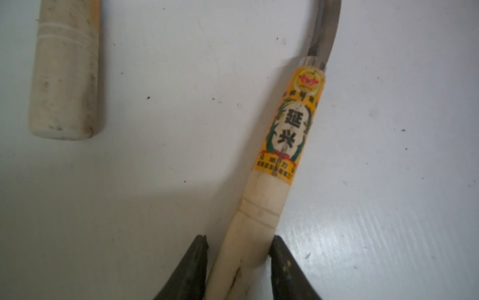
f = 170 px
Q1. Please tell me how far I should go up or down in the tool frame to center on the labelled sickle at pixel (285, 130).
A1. Move the gripper 5.6 cm up.

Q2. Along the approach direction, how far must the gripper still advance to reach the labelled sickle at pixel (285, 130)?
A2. 2.2 cm or so.

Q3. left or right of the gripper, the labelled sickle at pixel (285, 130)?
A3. Looks like right.

